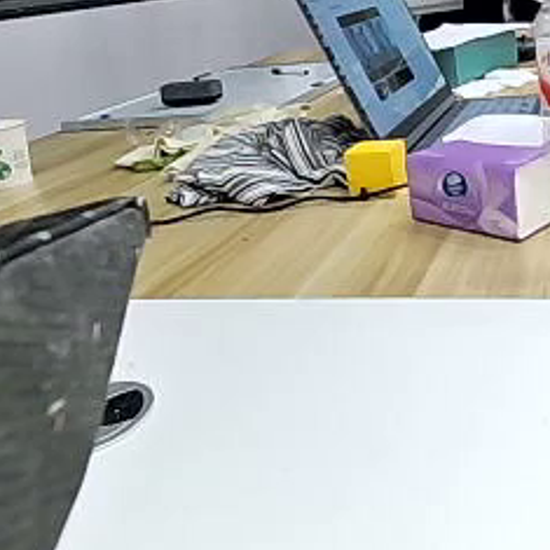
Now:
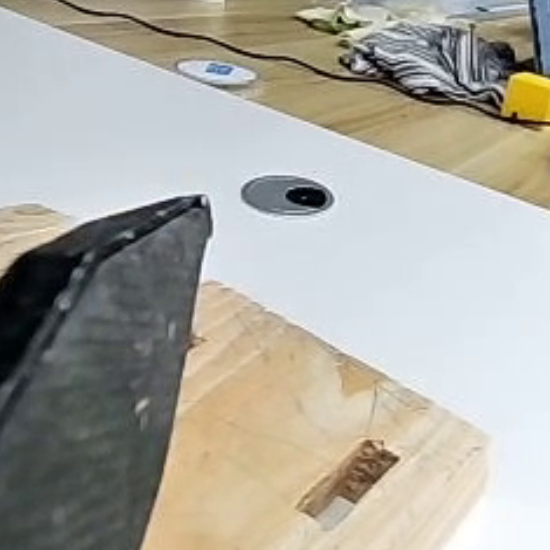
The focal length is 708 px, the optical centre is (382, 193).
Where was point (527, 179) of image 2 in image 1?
[388, 262]
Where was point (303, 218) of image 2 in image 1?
[121, 439]
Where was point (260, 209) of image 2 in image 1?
hidden
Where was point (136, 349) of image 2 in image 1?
on the gripper
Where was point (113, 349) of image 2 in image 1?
on the gripper
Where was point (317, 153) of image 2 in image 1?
[136, 333]
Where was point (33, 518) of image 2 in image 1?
on the gripper
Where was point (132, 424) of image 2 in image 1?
on the gripper
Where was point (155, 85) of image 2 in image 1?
out of view
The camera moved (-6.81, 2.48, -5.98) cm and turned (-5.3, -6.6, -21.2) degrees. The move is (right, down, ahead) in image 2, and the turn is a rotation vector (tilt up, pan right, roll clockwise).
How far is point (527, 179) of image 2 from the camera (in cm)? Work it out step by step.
Match in image 1: (388, 262)
Lens distortion: small
Corrected for the turn = (388, 262) rotated by (5.3, 6.6, 21.2) degrees = (454, 210)
Shift in x = 454 - 527 = -73 px
Pixels from centre = 454 - 382 = 72 px
Depth = (focal length * move right - pixels from centre * move ahead) / shift = (708 * (-6.81) - 72 * (-5.98)) / (-73) = (-4821.48 - (-430.56)) / (-73) = -4390.92 / (-73) = 60.1 cm
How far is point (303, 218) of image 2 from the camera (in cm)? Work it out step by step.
Match in image 1: (121, 439)
Lens distortion: small
Corrected for the turn = (121, 439) rotated by (5.3, 6.6, 21.2) degrees = (158, 272)
Shift in x = 158 - 303 = -145 px
Pixels from centre = 158 - 382 = -224 px
Depth = (focal length * move right - pixels from centre * move ahead) / shift = (708 * (-6.81) - (-224) * (-5.98)) / (-145) = (-4821.48 - 1339.52) / (-145) = -6161 / (-145) = 42.5 cm
